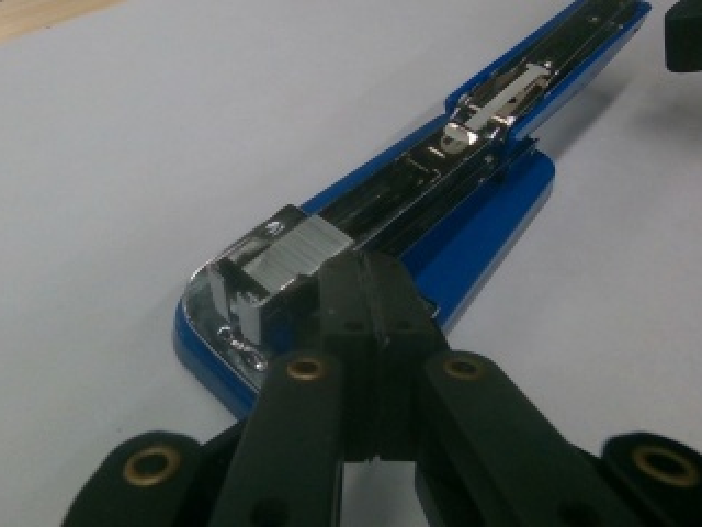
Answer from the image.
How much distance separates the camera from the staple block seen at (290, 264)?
85 millimeters.
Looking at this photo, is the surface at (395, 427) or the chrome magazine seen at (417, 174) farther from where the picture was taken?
The chrome magazine seen at (417, 174).
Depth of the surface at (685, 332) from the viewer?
141 millimeters.
